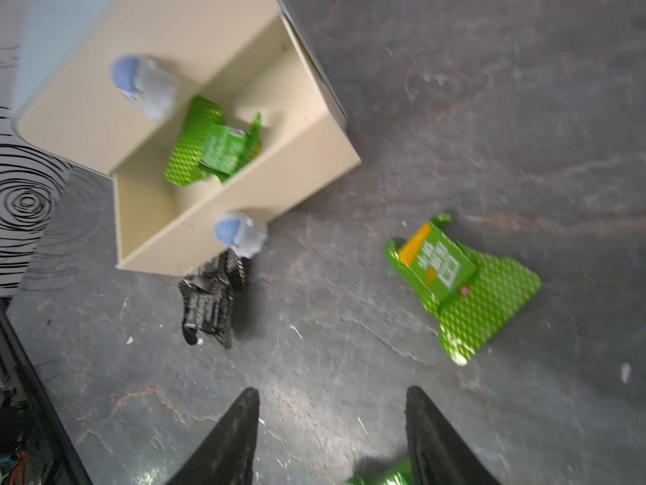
The gripper must shift which way to line up with the bright green cookie packet at (474, 288), left or right?
Right.
How much further along its pointing direction must the tool tip go to reach the level of the bright green cookie packet at (474, 288)? Answer in metres. A rough figure will do.
Approx. 0.08 m.
